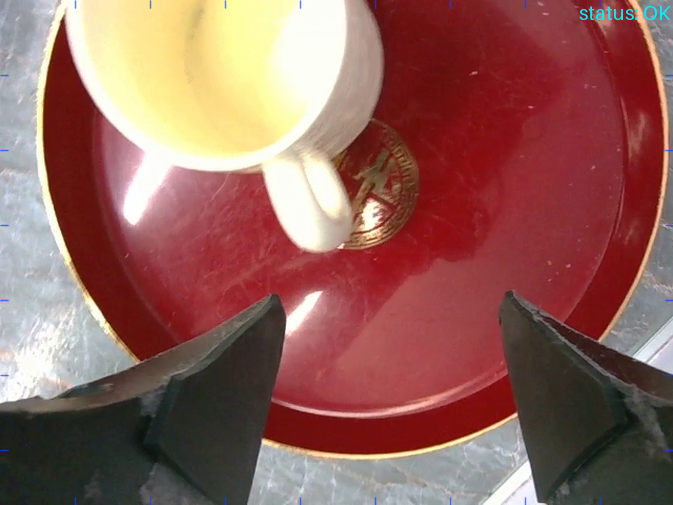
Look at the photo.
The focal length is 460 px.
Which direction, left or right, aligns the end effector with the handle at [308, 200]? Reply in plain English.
Hmm, left.
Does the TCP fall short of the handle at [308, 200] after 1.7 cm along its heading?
yes
